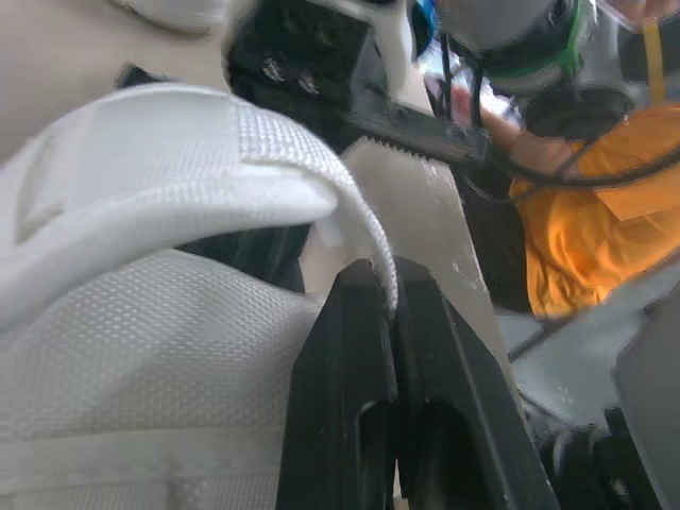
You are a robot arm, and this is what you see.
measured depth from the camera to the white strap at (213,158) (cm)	6.3
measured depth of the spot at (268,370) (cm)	8.0
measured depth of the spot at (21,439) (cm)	6.6
